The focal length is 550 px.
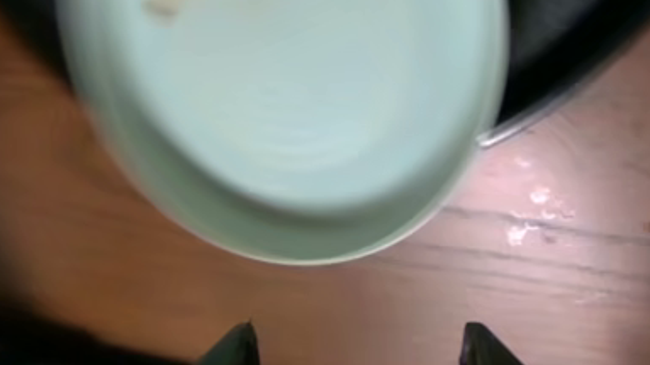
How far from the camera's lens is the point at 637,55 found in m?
0.19

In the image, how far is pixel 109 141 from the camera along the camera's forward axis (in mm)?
331

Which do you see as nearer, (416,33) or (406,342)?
(416,33)

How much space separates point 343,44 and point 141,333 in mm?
289

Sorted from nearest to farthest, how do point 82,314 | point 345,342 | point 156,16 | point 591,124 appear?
1. point 591,124
2. point 156,16
3. point 345,342
4. point 82,314

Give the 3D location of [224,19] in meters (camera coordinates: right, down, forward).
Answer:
(-0.045, -0.074, 0.252)

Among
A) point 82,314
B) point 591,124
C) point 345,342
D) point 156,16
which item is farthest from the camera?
point 82,314

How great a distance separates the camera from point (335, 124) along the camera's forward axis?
255 mm

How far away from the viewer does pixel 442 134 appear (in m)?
0.23

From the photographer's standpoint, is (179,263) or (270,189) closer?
(270,189)

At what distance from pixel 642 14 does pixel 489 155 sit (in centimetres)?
7.9

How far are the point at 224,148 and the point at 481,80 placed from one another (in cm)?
13.8

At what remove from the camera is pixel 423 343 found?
0.987 ft

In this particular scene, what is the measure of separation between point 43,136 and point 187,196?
125mm

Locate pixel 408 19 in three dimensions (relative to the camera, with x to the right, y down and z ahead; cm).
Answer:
(3.3, -6.5, 21.6)

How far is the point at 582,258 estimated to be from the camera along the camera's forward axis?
23.5cm

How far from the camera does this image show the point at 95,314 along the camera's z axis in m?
0.43

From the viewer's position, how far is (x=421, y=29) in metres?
0.21

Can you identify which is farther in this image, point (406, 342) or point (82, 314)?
point (82, 314)

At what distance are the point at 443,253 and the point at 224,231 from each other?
0.368ft

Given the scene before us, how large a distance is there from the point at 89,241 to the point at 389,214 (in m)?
0.24

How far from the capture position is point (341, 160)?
261 mm

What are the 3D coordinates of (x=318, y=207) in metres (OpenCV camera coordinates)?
(-0.003, 0.013, 0.277)
